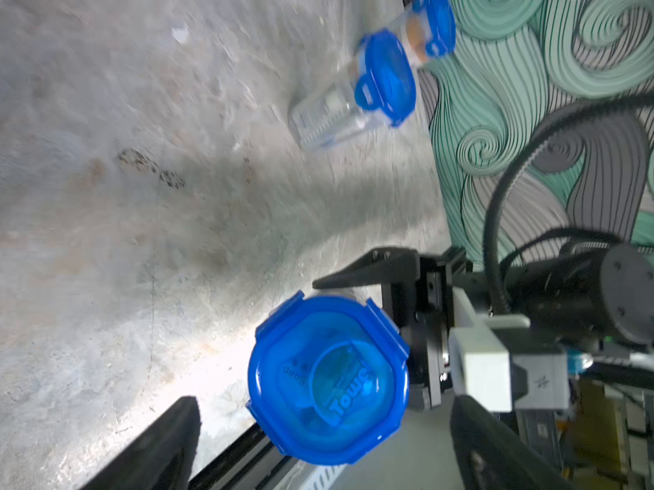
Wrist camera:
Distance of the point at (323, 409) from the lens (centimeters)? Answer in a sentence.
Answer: From where the picture was taken, the point at (323, 409) is about 13.4cm away.
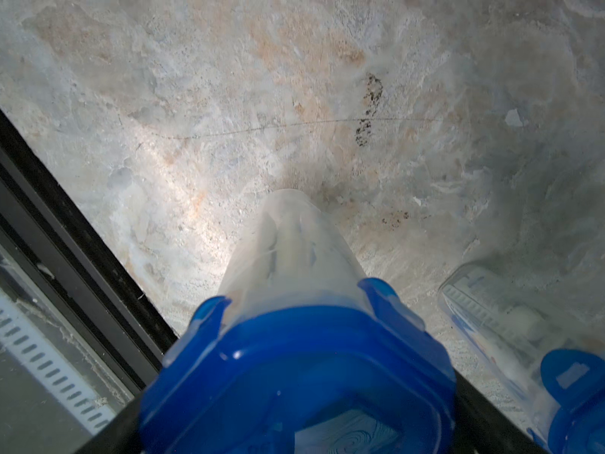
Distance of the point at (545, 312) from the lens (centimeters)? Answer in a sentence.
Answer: From where the picture was taken, the point at (545, 312) is about 18.7cm away.
